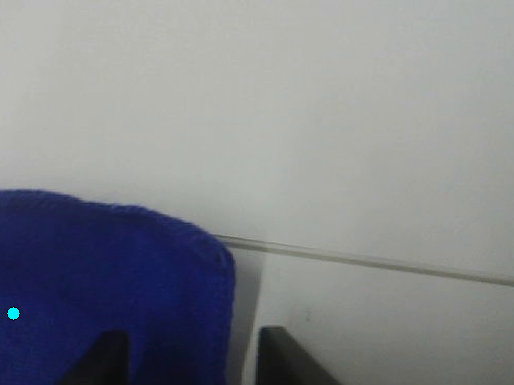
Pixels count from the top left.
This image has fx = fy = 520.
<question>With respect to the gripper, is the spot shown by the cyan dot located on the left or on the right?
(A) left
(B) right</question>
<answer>A</answer>
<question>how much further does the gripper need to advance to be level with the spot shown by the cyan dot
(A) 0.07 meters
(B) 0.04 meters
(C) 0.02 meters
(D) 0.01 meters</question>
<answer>B</answer>
